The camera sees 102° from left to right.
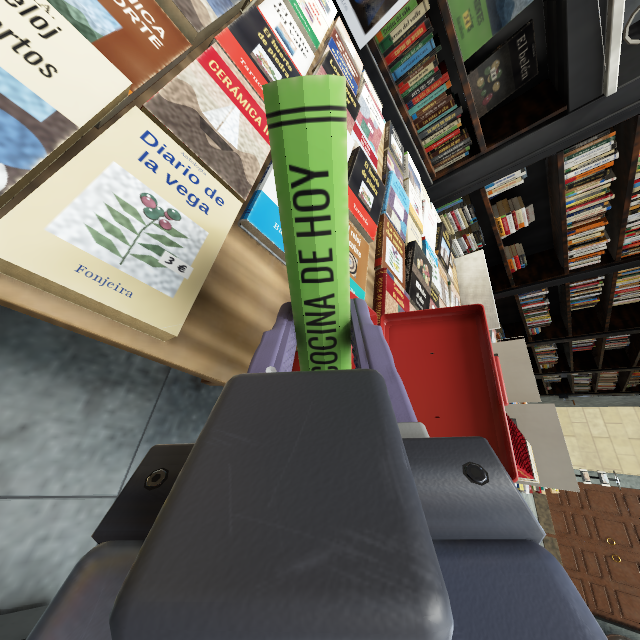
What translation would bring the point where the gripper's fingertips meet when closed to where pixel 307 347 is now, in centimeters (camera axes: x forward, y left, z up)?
(-2.5, 0.9, -2.1)

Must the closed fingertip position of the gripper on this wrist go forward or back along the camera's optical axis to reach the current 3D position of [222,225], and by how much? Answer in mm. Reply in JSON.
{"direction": "forward", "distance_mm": 122}

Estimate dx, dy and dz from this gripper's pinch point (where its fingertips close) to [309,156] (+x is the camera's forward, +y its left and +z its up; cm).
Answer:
(-6.8, 0.7, 5.9)

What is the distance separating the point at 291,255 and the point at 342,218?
29 mm

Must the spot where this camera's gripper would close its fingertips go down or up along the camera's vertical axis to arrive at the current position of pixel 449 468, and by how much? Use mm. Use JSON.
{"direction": "down", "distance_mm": 36}

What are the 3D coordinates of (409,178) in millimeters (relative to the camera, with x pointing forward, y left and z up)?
(1020, -356, 563)

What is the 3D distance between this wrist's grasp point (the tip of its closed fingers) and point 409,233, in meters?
0.83

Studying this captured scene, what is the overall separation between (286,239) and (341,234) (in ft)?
0.08

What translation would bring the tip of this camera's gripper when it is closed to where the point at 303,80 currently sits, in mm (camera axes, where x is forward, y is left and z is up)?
(-78, 8, 79)

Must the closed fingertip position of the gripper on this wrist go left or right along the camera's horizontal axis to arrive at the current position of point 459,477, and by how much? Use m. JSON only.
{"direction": "right", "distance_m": 0.026}

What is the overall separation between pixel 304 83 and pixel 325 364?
4.86 inches

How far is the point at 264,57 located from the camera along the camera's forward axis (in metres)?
0.42

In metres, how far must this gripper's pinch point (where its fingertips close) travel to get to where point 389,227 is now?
0.66

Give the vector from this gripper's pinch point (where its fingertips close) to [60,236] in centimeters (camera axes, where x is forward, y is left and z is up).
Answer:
(1.4, 18.7, 5.4)

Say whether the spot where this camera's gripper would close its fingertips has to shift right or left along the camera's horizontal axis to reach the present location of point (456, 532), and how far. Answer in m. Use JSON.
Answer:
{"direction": "right", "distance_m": 0.021}

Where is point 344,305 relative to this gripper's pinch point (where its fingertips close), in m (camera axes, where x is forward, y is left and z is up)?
(-0.035, -0.010, 0.002)

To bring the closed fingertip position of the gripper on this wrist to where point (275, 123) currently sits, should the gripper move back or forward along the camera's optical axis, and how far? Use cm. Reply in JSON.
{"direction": "back", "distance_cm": 7.0}

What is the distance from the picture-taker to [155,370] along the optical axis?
2.827 ft

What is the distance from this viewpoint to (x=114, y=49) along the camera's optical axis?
0.25 meters

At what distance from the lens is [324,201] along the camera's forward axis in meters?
0.11
